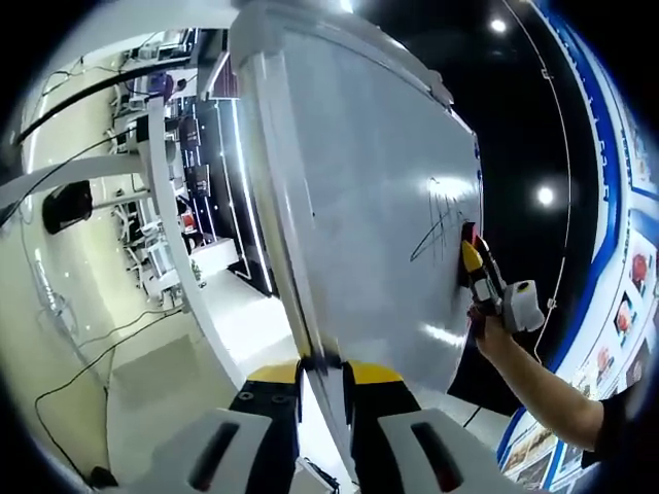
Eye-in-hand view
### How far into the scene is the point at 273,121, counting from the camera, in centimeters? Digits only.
6.7

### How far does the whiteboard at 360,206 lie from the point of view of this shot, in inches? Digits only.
4.3

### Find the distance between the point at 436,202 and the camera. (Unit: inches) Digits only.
7.2

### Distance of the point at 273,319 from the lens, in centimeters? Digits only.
312.9

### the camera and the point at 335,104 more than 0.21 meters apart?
no

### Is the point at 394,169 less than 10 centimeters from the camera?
no

